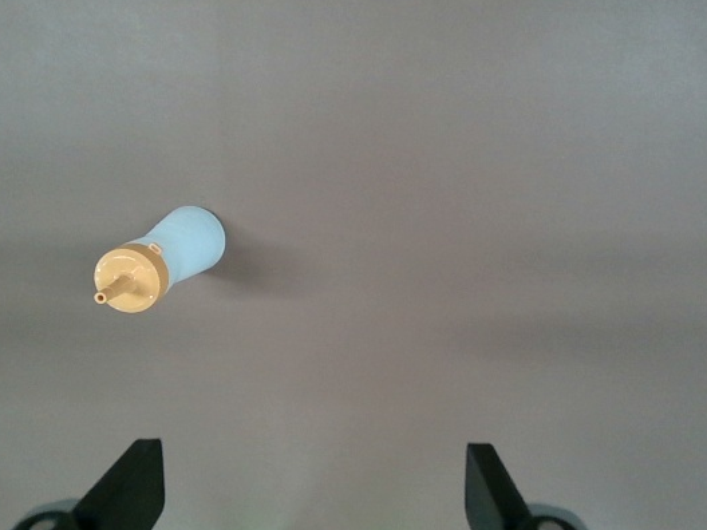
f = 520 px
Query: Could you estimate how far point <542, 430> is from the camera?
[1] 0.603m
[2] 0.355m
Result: 1
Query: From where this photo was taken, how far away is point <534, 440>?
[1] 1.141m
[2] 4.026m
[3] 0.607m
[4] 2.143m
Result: 3
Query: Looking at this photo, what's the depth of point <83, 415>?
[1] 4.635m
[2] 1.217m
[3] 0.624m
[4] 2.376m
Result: 3
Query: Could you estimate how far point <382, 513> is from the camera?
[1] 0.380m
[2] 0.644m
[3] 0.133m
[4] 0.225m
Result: 2
